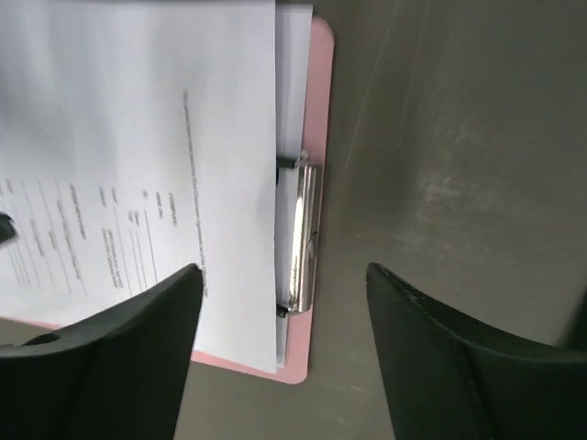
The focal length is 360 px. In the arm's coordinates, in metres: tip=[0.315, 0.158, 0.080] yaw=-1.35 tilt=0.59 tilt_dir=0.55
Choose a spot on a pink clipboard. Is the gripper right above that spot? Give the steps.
Pink clipboard: at (318, 55)
Going straight down, the gripper lands at: (309, 223)
Error right in the picture ≈ 0.002 m
Error up in the picture ≈ 0.089 m
Picture right, in the arm's axes = (cos(yaw), sin(yaw)) = (cos(-1.35), sin(-1.35)) = (0.219, -0.976)
Picture up, in the arm's axes = (-sin(yaw), cos(yaw)) = (0.976, 0.219)
Move = error right × picture right + error up × picture up = 0.002 × (0.219, -0.976) + 0.089 × (0.976, 0.219) = (0.087, 0.018) m
Target = tip + move = (0.315, 0.158) + (0.087, 0.018) = (0.402, 0.176) m
Length of the move = √(0.087² + 0.018²) = 0.089 m
Lined up (within 0.02 m)? 0.089 ≥ 0.02, so no
